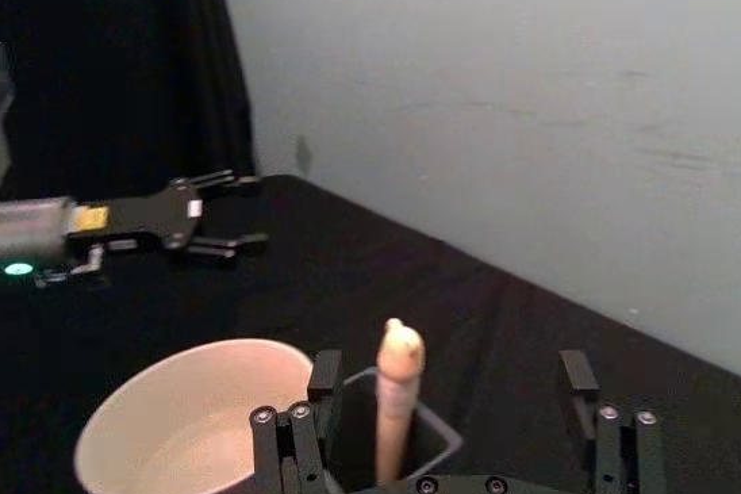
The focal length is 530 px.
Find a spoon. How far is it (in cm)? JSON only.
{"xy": [398, 395], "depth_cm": 21.2}
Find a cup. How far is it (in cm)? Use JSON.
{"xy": [179, 444], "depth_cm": 34.2}
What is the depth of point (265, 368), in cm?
36.2
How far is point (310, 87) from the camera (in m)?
0.831
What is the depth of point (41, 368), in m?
0.479
